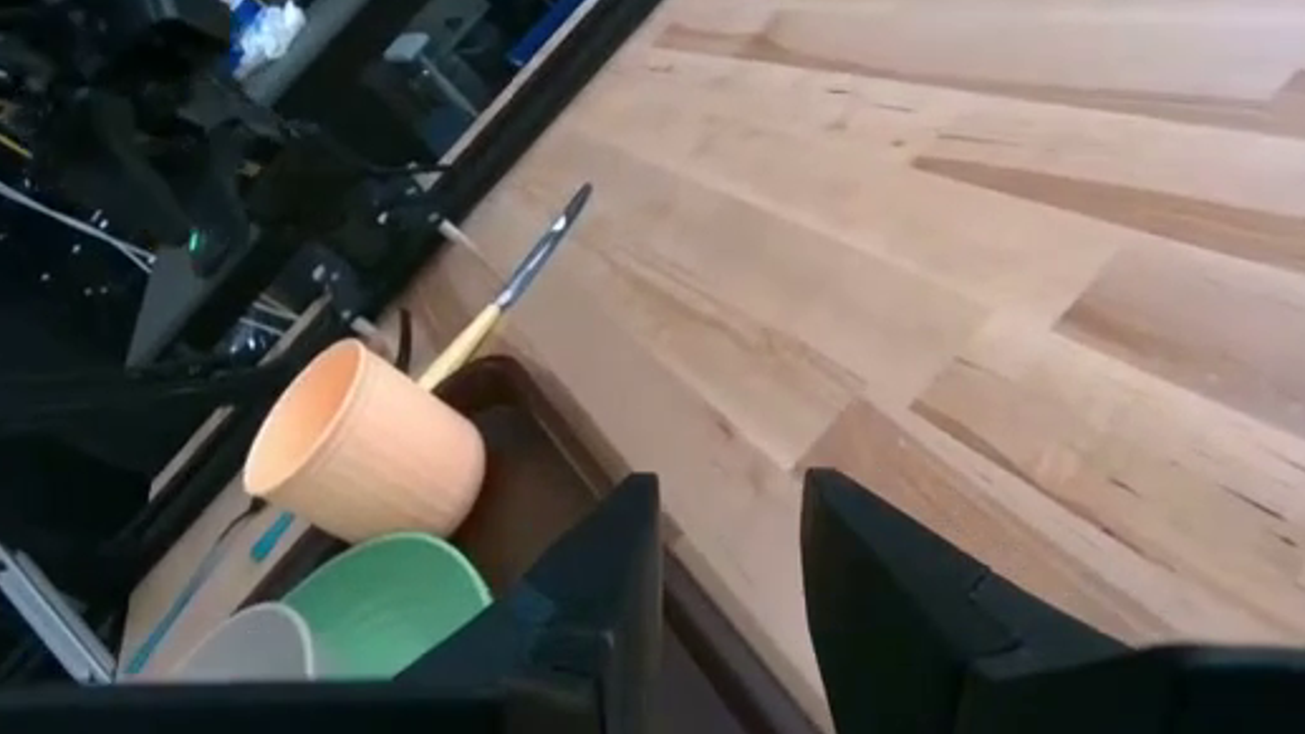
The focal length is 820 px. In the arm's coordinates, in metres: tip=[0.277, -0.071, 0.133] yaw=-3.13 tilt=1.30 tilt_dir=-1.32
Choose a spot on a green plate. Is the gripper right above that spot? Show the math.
Green plate: pixel (389, 599)
Where the gripper would land: below the picture
Offset right in the picture ≈ -0.264 m
Offset up in the picture ≈ 0.146 m
Picture right, in the arm's axes = (cos(yaw), sin(yaw)) = (cos(-3.13), sin(-3.13)) = (-1.000, -0.012)
Picture up, in the arm's axes = (-sin(yaw), cos(yaw)) = (0.012, -1.000)
Move = offset right · picture right + offset up · picture up = -0.264 · (-1.000, -0.012) + 0.146 · (0.012, -1.000) = (0.266, -0.143) m
Target = tip + move = (0.277, -0.071) + (0.266, -0.143) = (0.543, -0.214) m
Length of the move = √(0.266² + (-0.143)²) = 0.302 m
Lined up (within 0.02 m)? 0.302 ≥ 0.02, so no
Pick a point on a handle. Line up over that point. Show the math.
Handle: pixel (478, 326)
Where the gripper would land: below the picture
Offset right in the picture ≈ -0.253 m
Offset up in the picture ≈ 0.345 m
Picture right, in the arm's axes = (cos(yaw), sin(yaw)) = (cos(-3.13), sin(-3.13)) = (-1.000, -0.012)
Picture up, in the arm's axes = (-sin(yaw), cos(yaw)) = (0.012, -1.000)
Move = offset right · picture right + offset up · picture up = -0.253 · (-1.000, -0.012) + 0.345 · (0.012, -1.000) = (0.257, -0.342) m
Target = tip + move = (0.277, -0.071) + (0.257, -0.342) = (0.534, -0.413) m
Length of the move = √(0.257² + (-0.342)²) = 0.428 m
Lined up before the move (within 0.02 m)? 0.428 ≥ 0.02, so no
